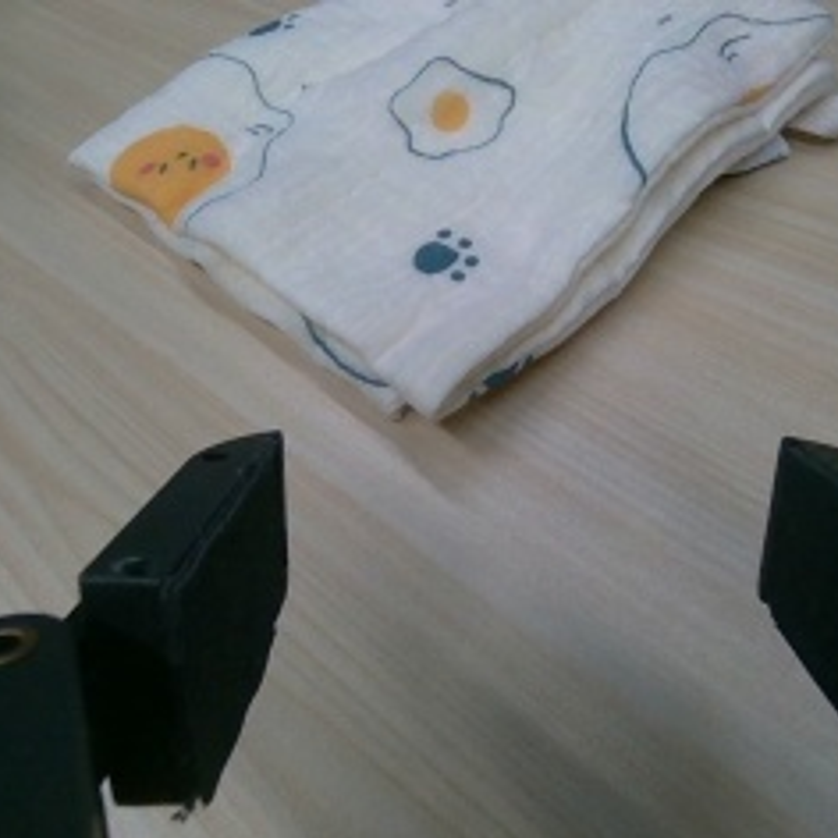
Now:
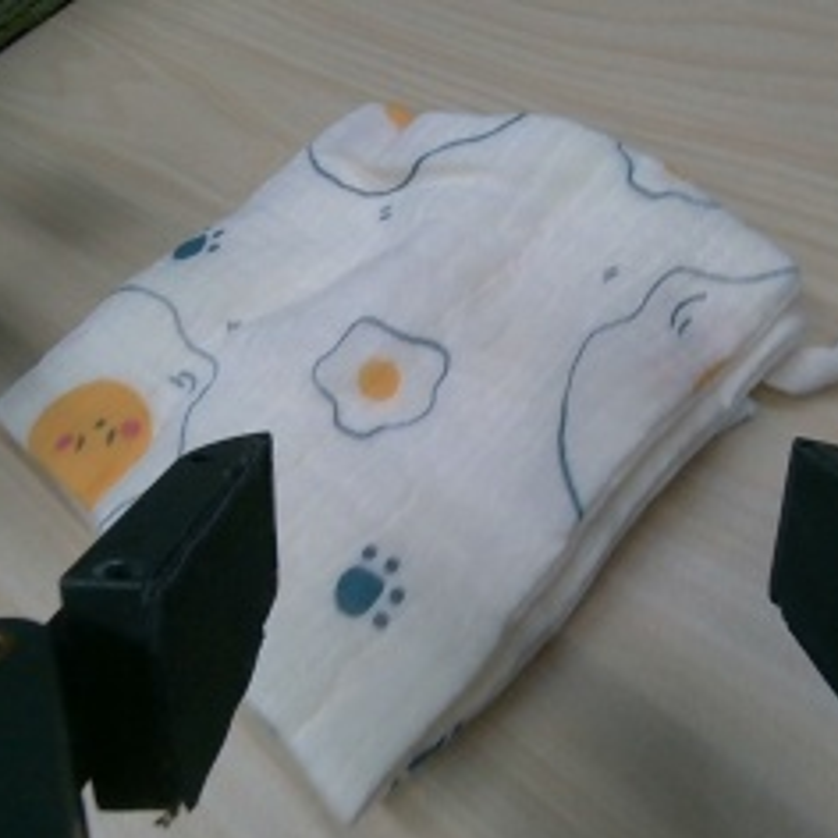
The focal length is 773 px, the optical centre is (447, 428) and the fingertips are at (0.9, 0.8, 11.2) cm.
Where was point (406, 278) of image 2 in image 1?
[478, 25]
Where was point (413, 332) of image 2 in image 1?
[483, 71]
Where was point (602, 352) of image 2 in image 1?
[661, 68]
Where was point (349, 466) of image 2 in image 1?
[423, 178]
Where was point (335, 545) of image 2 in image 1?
[412, 230]
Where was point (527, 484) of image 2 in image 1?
[591, 168]
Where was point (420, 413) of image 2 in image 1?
[487, 139]
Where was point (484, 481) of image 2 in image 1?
[549, 178]
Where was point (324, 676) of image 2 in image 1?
[407, 312]
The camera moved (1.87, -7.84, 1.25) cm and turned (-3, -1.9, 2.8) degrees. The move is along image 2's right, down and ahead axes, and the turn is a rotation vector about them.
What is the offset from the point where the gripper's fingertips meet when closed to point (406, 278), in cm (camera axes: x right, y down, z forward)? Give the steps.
Same point in image 1: (478, 25)
Lens distortion: small
Corrected for the turn = (478, 25) rotated by (3, 1.9, -2.8) degrees = (484, -30)
Shift in y = -30 - 278 = -308 px
Pixels from centre = -30 - 428 = -458 px
Depth = (focal length * move down - pixels from centre * move ahead) / shift = (773 * (-7.84) - (-458) * 1.25) / (-308) = (-6060.32 - (-572.5)) / (-308) = -5487.82 / (-308) = 17.8 cm
Right of the camera = (x - centre x) * depth / focal length = (406 - 447) * 17.8 / 773 = -0.9 cm
Down from the camera = (y - centre y) * depth / focal length = (278 - 428) * 17.8 / 773 = -3.5 cm
Offset = (right, down, depth) - fingertips = (-0.9, -3.5, 17.8) - (0.9, 0.8, 11.2) = (-1.8, -4.3, 6.6) cm
Would the fingertips close on that exact spot? no
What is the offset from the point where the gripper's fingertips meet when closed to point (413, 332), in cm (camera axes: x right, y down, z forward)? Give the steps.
Same point in image 1: (483, 71)
Lens distortion: small
Corrected for the turn = (483, 71) rotated by (3, 1.9, -2.8) degrees = (491, 18)
Shift in y = 18 - 332 = -314 px
Pixels from centre = 18 - 428 = -410 px
Depth = (focal length * move down - pixels from centre * move ahead) / shift = (773 * (-7.84) - (-410) * 1.25) / (-314) = (-6060.32 - (-512.5)) / (-314) = -5547.82 / (-314) = 17.7 cm
Right of the camera = (x - centre x) * depth / focal length = (413 - 447) * 17.7 / 773 = -0.8 cm
Down from the camera = (y - centre y) * depth / focal length = (332 - 428) * 17.7 / 773 = -2.2 cm
Offset = (right, down, depth) - fingertips = (-0.8, -2.2, 17.7) - (0.9, 0.8, 11.2) = (-1.7, -3.0, 6.5) cm
Would the fingertips close on that exact spot? no
